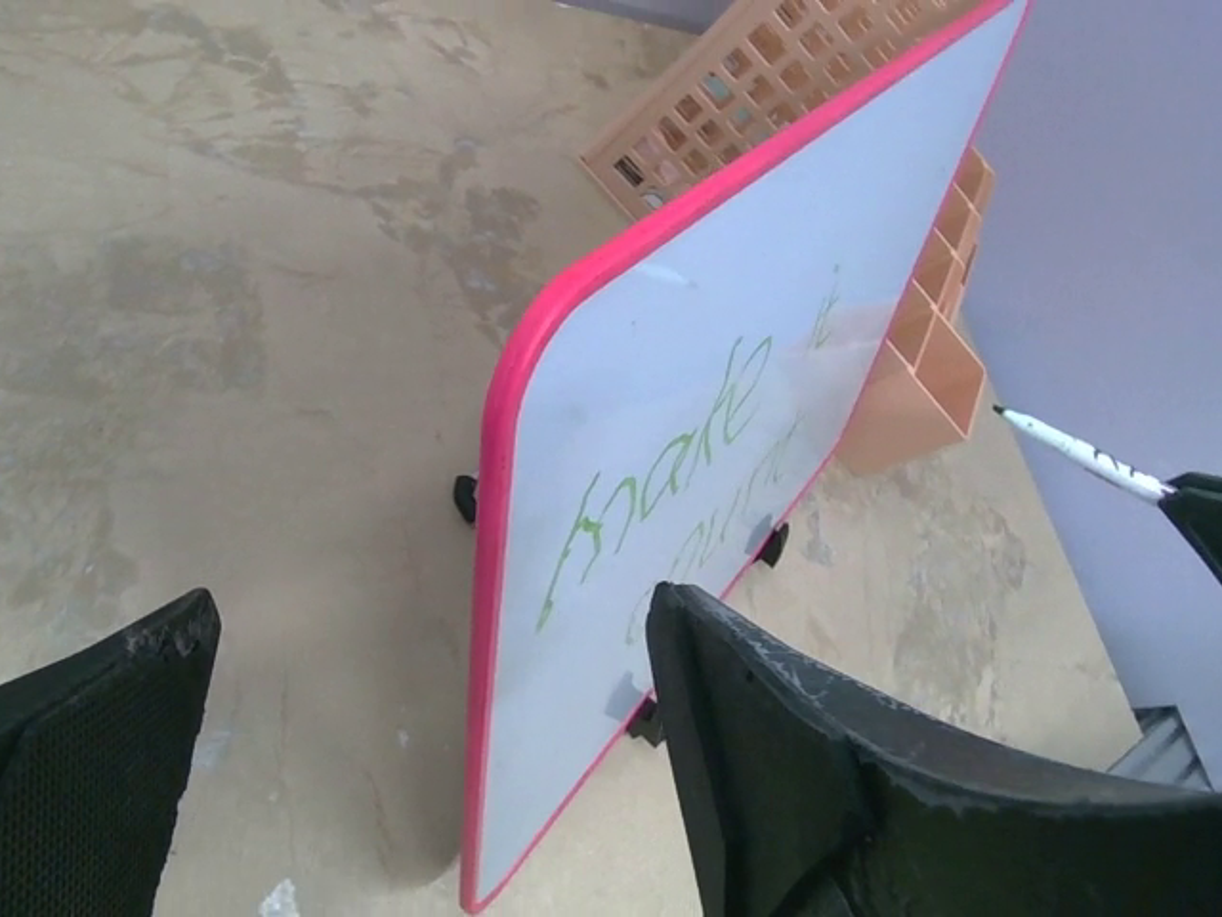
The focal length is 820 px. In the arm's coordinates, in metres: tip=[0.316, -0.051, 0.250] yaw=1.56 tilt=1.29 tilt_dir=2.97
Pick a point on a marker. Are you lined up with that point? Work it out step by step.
Marker: pixel (1083, 453)
Where the gripper would land, going straight down: (189, 728)
Error right in the image ≈ 0.321 m
Error up in the image ≈ 0.113 m
Image right, in the arm's axes = (cos(yaw), sin(yaw)) = (cos(1.56), sin(1.56)) = (0.011, 1.000)
Image up, in the arm's axes = (-sin(yaw), cos(yaw)) = (-1.000, 0.011)
Move = error right * image right + error up * image up = 0.321 * (0.011, 1.000) + 0.113 * (-1.000, 0.011) = (-0.109, 0.322) m
New position = tip + move = (0.316, -0.051) + (-0.109, 0.322) = (0.207, 0.271) m
Length of the move = sqrt((-0.109)^2 + 0.322^2) = 0.340 m
Lined up (within 0.02 m)? 0.340 >= 0.02, so no
